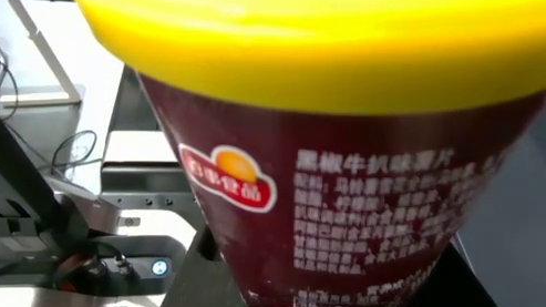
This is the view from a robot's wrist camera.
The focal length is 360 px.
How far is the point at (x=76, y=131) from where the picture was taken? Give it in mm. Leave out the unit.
1536
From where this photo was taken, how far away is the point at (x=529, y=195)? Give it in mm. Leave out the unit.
298
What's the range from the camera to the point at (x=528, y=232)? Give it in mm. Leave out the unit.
278
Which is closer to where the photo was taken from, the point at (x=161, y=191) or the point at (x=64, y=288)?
point at (x=64, y=288)
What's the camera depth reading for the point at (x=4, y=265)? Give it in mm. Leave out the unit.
365
